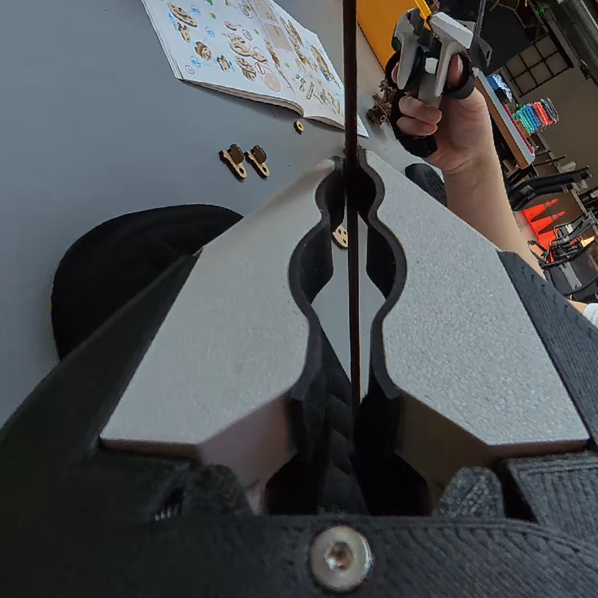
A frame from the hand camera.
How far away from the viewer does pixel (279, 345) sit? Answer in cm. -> About 8.1 centimeters.
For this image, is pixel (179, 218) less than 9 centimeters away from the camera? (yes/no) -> no
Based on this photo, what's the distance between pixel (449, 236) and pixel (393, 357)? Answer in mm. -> Estimated: 33 millimeters.
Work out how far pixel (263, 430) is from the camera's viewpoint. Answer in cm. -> I'd estimate 7.4 centimeters.
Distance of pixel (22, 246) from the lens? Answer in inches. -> It's about 7.1 inches away.
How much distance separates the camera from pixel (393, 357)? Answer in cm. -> Depth: 7.7 centimeters.
